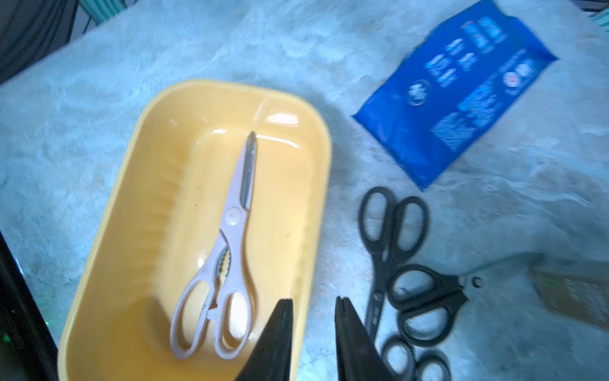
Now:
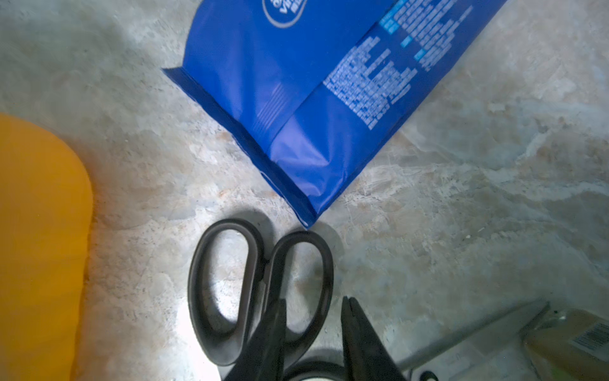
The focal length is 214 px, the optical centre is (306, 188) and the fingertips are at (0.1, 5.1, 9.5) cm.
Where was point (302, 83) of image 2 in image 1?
[421, 129]
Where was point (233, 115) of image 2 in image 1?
[381, 139]
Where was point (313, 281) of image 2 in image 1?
[415, 225]
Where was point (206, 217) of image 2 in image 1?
[362, 187]
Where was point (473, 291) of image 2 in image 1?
[500, 242]
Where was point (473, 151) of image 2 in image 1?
[501, 170]
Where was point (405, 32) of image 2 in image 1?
[470, 111]
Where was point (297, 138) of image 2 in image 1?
[416, 153]
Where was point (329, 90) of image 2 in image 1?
[434, 133]
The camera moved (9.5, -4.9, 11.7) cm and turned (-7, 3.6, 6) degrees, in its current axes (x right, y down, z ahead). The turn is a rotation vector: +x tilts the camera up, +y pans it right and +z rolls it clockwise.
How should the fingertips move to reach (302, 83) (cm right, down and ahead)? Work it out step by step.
In image 1: (421, 129)
Lens distortion: small
Without the rotation = (421, 129) rotated by (7, -3.6, -6) degrees = (401, 91)
Parallax in x = 401 − 302 = 99 px
Pixels from centre = 401 − 306 = 95 px
Depth = (focal length × move right − pixels from centre × move ahead) / parallax = (214 × 9.5 − 95 × 11.7) / 99 = (2033 − 1111.5) / 99 = 921.5 / 99 = 9.3 cm
Right of the camera ≈ -0.2 cm
Down from the camera ≈ -4.2 cm
Offset = (right, down, depth) − fingertips = (-0.2, -4.2, 9.3) − (0.1, 5.1, 9.5) = (-0.3, -9.3, -0.2) cm
Would closing now pinch that exact spot? no
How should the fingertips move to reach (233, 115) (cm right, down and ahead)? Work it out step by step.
In image 1: (381, 139)
Lens distortion: small
Without the rotation = (381, 139) rotated by (7, -3.6, -6) degrees = (362, 105)
Parallax in x = 362 − 233 = 129 px
Pixels from centre = 362 − 306 = 56 px
Depth = (focal length × move right − pixels from centre × move ahead) / parallax = (214 × 9.5 − 56 × 11.7) / 129 = (2033 − 655.2) / 129 = 1377.8 / 129 = 10.7 cm
Right of the camera ≈ -3.7 cm
Down from the camera ≈ -3.4 cm
Offset = (right, down, depth) − fingertips = (-3.7, -3.4, 10.7) − (0.1, 5.1, 9.5) = (-3.8, -8.5, 1.2) cm
Would closing now pinch that exact spot? no
